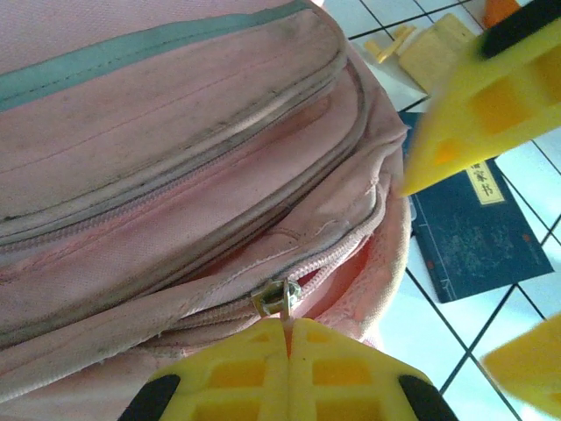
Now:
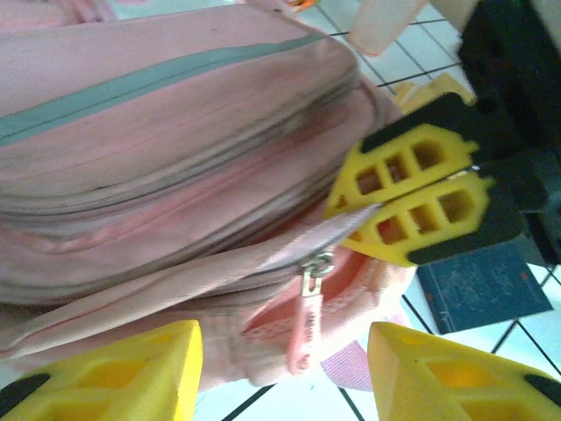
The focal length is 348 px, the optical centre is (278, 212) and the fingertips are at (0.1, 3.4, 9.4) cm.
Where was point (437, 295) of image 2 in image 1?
[438, 262]
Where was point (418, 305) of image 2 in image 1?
[418, 273]
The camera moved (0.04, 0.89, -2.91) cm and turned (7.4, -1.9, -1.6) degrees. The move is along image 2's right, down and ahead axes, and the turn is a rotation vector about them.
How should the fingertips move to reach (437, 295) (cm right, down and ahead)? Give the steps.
Match in image 1: (438, 262)
Lens distortion: small
Without the rotation = (438, 262) rotated by (-7.4, 1.9, 1.6) degrees = (455, 315)
Disparity in y = 315 - 295 = 20 px
Pixels from centre = 315 - 212 = 103 px
Depth = (focal length * move down - pixels from centre * move ahead) / disparity = (348 * 0.89 - 103 * (-2.91)) / 20 = (309.72 - (-299.73)) / 20 = 609.45 / 20 = 30.5 cm
Right of the camera ~ 14.1 cm
Down from the camera ~ 7.3 cm
Offset = (right, down, depth) - fingertips = (14.1, 7.3, 30.5) - (0.1, 3.4, 9.4) = (14.0, 3.9, 21.1) cm
Between the fingers? no
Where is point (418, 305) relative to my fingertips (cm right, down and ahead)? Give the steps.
Match in image 1: (418, 273)
Lens distortion: small
Without the rotation = (418, 273) rotated by (-7.4, 1.9, 1.6) degrees = (434, 326)
Disparity in y = 326 - 305 = 21 px
Pixels from centre = 326 - 212 = 114 px
Depth = (focal length * move down - pixels from centre * move ahead) / disparity = (348 * 0.89 - 114 * (-2.91)) / 21 = (309.72 - (-331.74)) / 21 = 641.46 / 21 = 30.5 cm
Right of the camera ~ 12.4 cm
Down from the camera ~ 8.3 cm
Offset = (right, down, depth) - fingertips = (12.4, 8.3, 30.5) - (0.1, 3.4, 9.4) = (12.3, 4.9, 21.1) cm
Between the fingers? no
